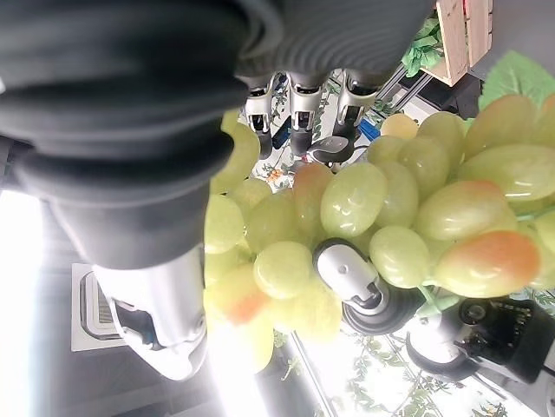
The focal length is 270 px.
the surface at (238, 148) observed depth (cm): 14
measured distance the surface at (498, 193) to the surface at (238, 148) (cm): 12
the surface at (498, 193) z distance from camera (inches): 5
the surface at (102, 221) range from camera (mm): 61
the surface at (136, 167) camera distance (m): 0.05
